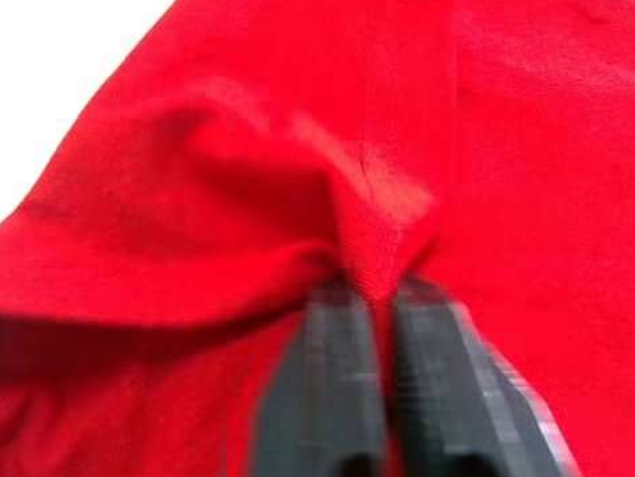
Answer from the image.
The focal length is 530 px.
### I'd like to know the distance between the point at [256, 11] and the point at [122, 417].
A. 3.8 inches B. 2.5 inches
A. 3.8 inches

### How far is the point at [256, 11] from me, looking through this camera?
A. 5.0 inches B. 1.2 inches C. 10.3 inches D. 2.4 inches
A. 5.0 inches

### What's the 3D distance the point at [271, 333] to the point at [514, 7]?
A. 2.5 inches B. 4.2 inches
B. 4.2 inches

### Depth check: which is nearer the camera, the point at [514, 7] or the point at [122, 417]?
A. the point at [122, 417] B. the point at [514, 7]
A. the point at [122, 417]

